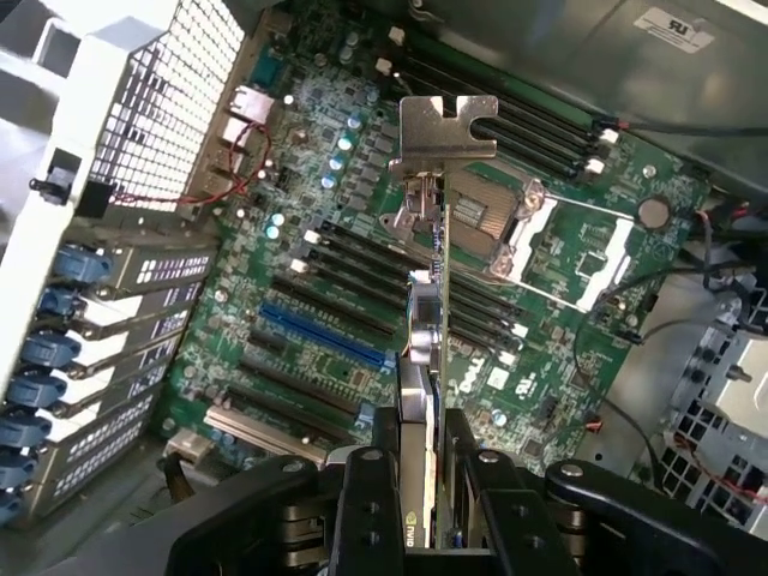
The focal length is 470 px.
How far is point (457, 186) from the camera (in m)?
0.310
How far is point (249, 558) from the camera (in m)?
0.091
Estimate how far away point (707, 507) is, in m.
0.280
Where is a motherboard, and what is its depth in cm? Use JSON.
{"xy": [532, 276], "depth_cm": 31.7}
